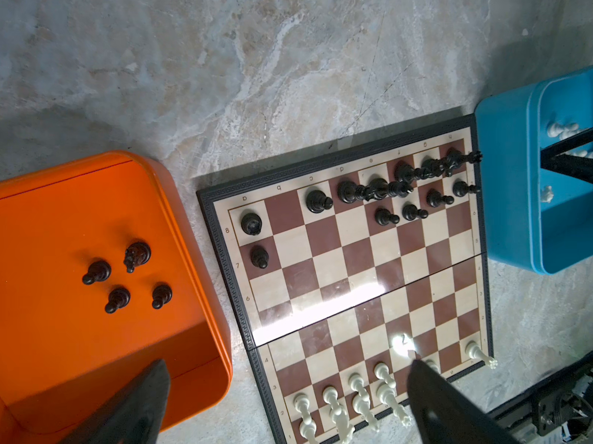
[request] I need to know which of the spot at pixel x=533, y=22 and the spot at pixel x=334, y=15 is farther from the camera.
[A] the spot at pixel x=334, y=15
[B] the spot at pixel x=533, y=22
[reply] B
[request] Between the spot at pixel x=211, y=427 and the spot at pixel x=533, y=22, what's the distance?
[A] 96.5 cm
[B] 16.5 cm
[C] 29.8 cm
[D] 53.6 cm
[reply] D
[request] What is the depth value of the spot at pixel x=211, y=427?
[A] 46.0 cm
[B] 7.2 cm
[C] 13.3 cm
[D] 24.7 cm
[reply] D
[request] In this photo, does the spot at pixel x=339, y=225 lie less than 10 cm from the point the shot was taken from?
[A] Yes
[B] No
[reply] B
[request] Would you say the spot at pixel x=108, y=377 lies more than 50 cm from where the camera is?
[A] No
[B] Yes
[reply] A
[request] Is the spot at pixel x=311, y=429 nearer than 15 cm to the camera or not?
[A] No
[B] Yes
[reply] A
